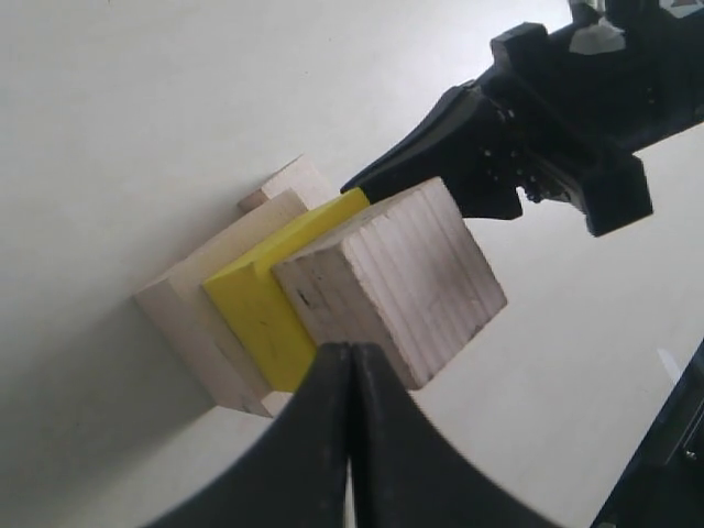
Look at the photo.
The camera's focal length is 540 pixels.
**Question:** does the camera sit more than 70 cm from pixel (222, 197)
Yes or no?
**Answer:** no

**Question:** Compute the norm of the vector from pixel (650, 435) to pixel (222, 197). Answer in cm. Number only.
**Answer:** 46.3

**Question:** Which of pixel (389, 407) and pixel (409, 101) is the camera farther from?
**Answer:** pixel (409, 101)

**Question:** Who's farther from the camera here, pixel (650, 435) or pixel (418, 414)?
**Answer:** pixel (650, 435)

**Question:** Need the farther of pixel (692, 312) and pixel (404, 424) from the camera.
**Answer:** pixel (692, 312)

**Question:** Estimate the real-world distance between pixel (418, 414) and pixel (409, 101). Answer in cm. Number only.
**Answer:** 37.3

